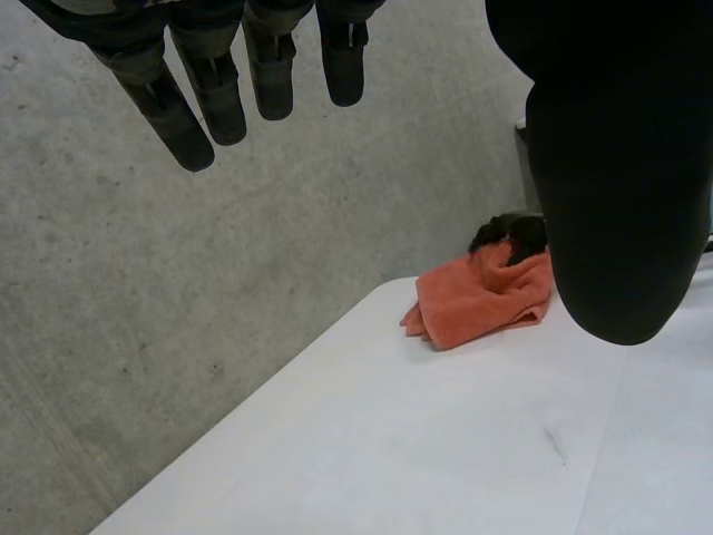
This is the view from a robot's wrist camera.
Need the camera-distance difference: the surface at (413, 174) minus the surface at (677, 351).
It's 65.8 centimetres farther away.

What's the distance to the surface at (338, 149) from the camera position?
Looks like 90.3 centimetres.

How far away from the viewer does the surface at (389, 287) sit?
I'd estimate 93.4 centimetres.

